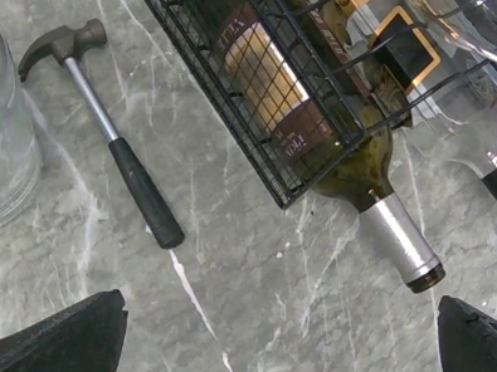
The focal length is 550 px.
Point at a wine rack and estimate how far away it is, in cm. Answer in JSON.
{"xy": [320, 77], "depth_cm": 34.3}
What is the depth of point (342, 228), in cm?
42.1
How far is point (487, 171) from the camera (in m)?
0.404
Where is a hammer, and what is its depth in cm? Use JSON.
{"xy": [64, 42], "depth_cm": 36.1}
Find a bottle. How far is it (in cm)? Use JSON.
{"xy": [264, 71], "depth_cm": 35.0}
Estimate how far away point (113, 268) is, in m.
0.357
